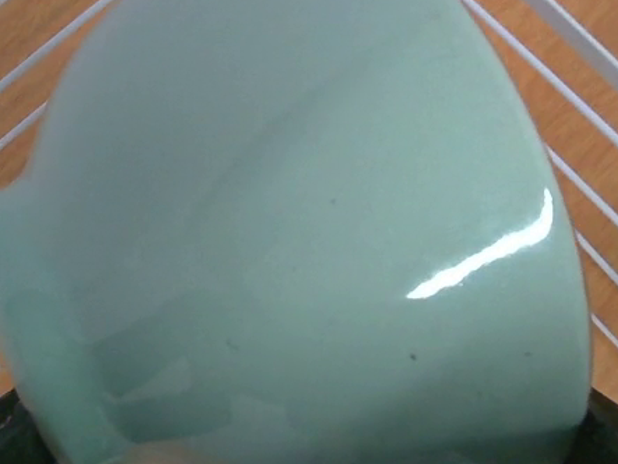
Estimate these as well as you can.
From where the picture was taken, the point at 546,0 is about 0.301 m away.
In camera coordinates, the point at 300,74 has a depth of 0.064 m.
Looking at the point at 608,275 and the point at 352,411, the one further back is the point at 608,275.
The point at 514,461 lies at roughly 0.075 m from the camera.
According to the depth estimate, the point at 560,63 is 0.297 m from the camera.
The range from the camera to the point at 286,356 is 0.063 m.
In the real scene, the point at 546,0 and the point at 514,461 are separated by 0.298 m, point to point.
